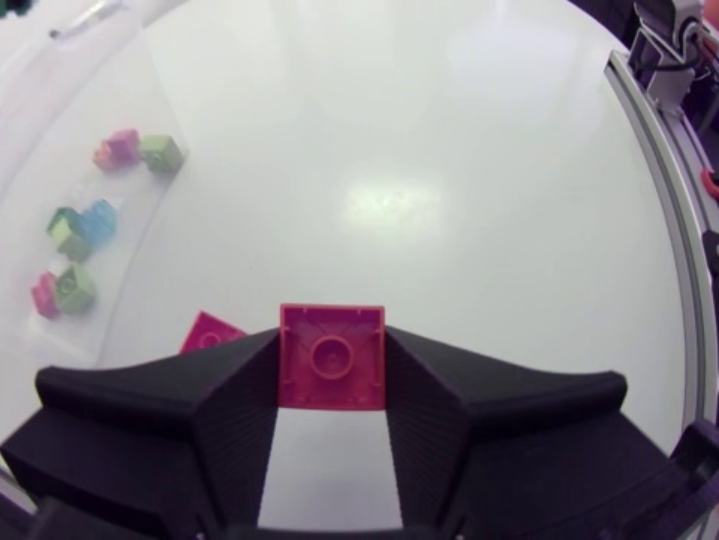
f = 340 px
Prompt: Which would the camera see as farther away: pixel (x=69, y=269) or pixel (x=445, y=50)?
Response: Pixel (x=445, y=50) lies farther out.

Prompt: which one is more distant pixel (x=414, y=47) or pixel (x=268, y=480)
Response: The farther one is pixel (x=414, y=47).

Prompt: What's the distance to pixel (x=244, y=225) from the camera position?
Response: I'd say 24.3 centimetres.

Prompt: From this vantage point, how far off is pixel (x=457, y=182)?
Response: Maybe 24.5 centimetres.

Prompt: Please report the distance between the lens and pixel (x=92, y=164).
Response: Close to 16.8 centimetres.

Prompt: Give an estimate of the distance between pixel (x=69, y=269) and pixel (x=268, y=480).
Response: It comes to 18.7 centimetres.

